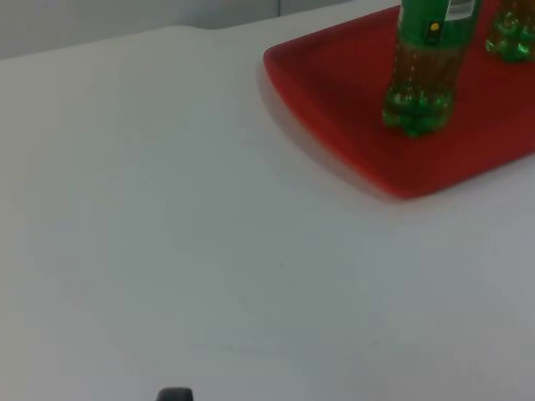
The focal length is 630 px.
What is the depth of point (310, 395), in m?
0.426
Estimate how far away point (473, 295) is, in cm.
47.2
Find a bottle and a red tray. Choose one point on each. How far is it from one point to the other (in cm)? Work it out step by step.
Bottle: at (435, 28), depth ≈ 49.5 cm
Red tray: at (331, 74), depth ≈ 65.3 cm
Offset across the image ≈ 5.2 cm
Depth offset = 65.3 − 49.5 = 15.8 cm
Distance = √(offset across the image² + depth offset²) = √(5.2² + 15.8²) = 16.6 cm
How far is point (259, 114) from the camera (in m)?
0.627
